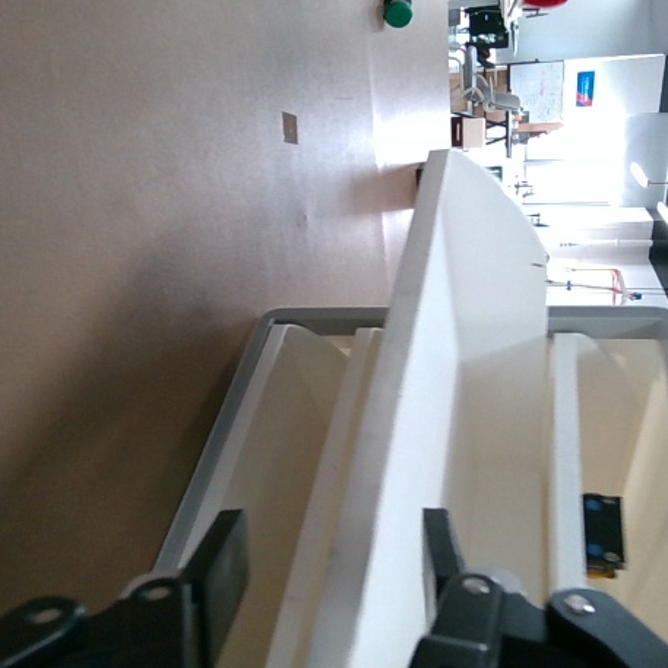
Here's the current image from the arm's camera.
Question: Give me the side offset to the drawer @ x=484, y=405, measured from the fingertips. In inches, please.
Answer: 3.3in right

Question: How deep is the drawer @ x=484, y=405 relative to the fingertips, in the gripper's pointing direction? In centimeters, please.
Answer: About 20.4cm

